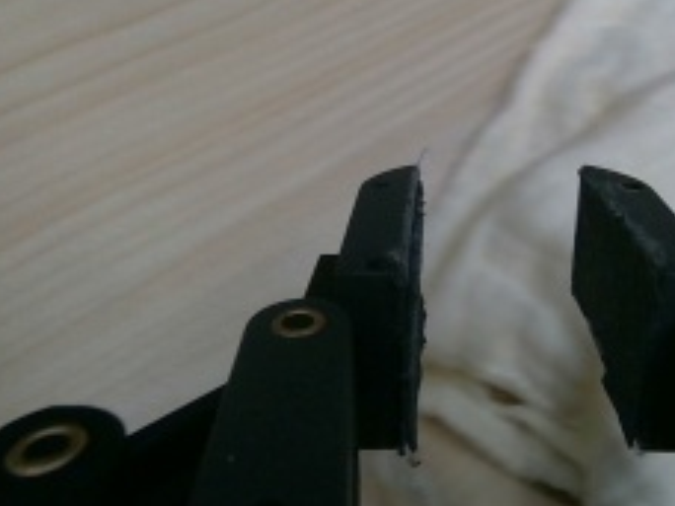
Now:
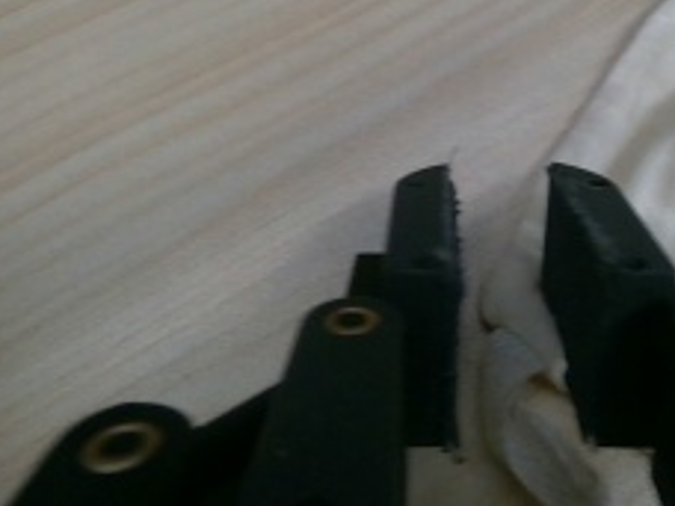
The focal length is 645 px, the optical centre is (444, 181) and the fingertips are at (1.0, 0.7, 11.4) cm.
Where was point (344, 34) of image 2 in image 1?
[277, 123]
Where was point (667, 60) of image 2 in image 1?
[497, 162]
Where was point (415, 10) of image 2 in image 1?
[327, 108]
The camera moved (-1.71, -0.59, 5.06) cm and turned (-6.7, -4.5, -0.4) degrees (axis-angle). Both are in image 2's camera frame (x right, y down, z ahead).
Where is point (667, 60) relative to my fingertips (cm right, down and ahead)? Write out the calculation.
Same point in image 1: (497, 162)
Lens distortion: small
With the camera's turn undone = (497, 162) rotated by (6.7, 4.5, 0.4) degrees = (550, 86)
Parallax in x = 550 - 667 = -117 px
Pixels from centre = 550 - 444 = 106 px
Depth = (focal length * move right - pixels from centre * move ahead) / parallax = (645 * (-1.71) - 106 * 5.06) / (-117) = (-1102.95 - 536.36) / (-117) = -1639.31 / (-117) = 14.0 cm
Right of the camera = (x - centre x) * depth / focal length = (667 - 444) * 14.0 / 645 = 4.8 cm
Down from the camera = (y - centre y) * depth / focal length = (60 - 181) * 14.0 / 645 = -2.6 cm
Offset = (right, down, depth) - fingertips = (4.8, -2.6, 14.0) - (1.0, 0.7, 11.4) = (3.8, -3.3, 2.6) cm
Would closing now pinch that exact spot? no
